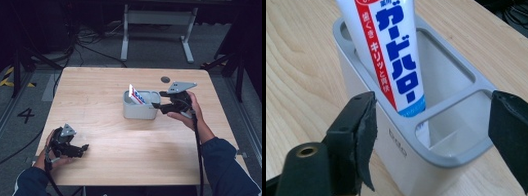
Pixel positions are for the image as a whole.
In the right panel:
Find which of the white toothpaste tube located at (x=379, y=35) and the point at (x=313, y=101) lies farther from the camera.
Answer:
The point at (x=313, y=101).
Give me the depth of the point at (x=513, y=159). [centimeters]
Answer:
8 cm.
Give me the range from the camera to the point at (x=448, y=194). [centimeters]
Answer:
22 cm.
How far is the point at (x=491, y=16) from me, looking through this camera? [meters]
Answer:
0.41 m.
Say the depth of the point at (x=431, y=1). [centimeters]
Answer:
43 cm.
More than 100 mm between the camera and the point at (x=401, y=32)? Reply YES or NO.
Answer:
YES.
